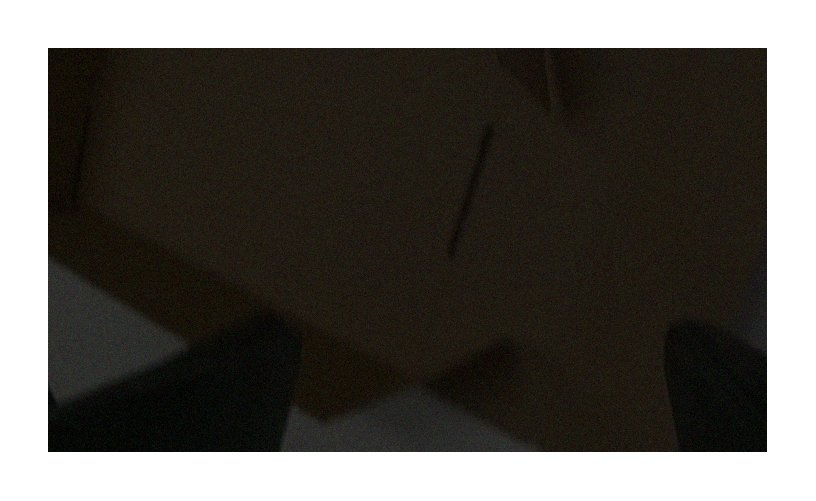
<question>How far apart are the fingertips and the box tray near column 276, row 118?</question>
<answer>26.3 centimeters</answer>
